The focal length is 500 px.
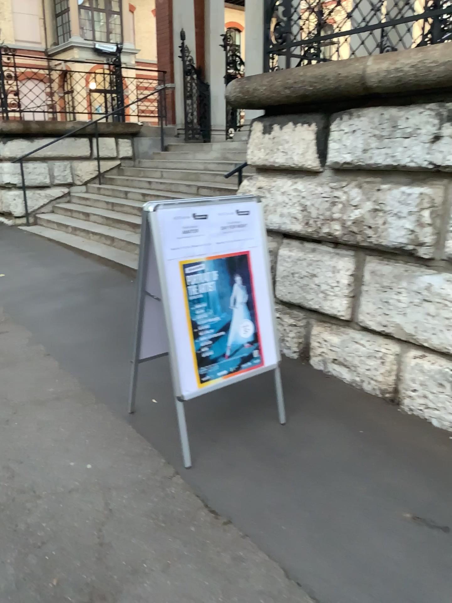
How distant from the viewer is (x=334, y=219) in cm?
301

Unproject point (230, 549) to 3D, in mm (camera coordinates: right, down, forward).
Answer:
(21, 926, 1829)

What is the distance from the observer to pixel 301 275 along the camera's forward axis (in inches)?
129

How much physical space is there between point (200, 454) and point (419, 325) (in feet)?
4.32

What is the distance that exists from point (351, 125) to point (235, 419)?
1768 millimetres

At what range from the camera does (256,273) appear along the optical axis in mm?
2424

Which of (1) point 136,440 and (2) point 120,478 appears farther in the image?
(1) point 136,440

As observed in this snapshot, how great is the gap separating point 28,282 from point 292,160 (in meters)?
2.91

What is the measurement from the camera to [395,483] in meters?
2.18

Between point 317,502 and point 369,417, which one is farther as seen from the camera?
point 369,417

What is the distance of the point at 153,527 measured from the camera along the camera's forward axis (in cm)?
192

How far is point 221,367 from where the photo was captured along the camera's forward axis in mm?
2389

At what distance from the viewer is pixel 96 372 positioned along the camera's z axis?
316cm

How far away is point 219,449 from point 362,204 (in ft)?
5.12

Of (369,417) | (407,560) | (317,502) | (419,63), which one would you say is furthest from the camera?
(369,417)

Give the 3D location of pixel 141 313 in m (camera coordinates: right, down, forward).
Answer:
(-0.41, 0.09, 2.44)

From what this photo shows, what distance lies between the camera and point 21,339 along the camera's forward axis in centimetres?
363

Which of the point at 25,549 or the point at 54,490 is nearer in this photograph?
the point at 25,549

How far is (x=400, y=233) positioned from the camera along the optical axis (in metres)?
2.67

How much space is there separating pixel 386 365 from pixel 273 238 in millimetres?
1162

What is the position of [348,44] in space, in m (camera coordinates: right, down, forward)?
(0.70, -1.43, 2.86)

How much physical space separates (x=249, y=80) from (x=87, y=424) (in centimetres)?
240

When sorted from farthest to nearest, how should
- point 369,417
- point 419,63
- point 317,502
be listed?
point 369,417 → point 419,63 → point 317,502
